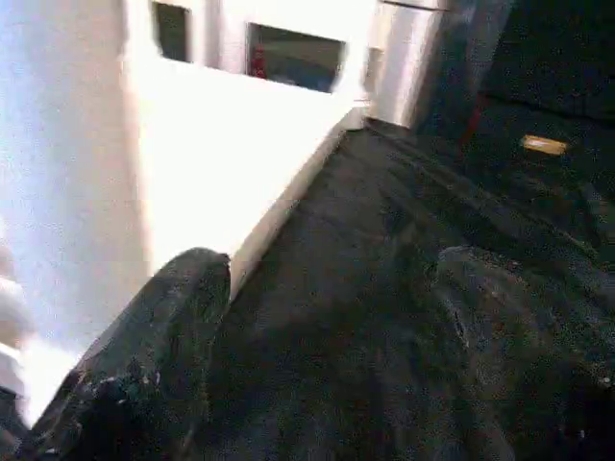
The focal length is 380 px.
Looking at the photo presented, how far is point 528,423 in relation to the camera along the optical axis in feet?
0.232

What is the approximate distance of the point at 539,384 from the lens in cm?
6.9

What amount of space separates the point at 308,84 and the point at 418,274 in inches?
23.24

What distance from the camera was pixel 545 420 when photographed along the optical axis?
0.222ft

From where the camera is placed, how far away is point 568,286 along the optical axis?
263mm

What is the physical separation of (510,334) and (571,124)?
0.593 metres

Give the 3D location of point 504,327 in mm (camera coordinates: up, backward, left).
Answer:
(-19, -77, -40)

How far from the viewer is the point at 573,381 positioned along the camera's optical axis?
0.063 metres

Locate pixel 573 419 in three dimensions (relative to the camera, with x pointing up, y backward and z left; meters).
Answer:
(-0.031, -0.062, -0.044)

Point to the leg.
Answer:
(68, 172)

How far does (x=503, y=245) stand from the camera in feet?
0.990

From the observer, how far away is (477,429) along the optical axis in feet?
0.529

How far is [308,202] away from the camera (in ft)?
1.030

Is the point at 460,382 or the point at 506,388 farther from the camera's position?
the point at 460,382

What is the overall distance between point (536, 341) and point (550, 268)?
0.252 metres

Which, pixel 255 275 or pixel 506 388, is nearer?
pixel 506 388
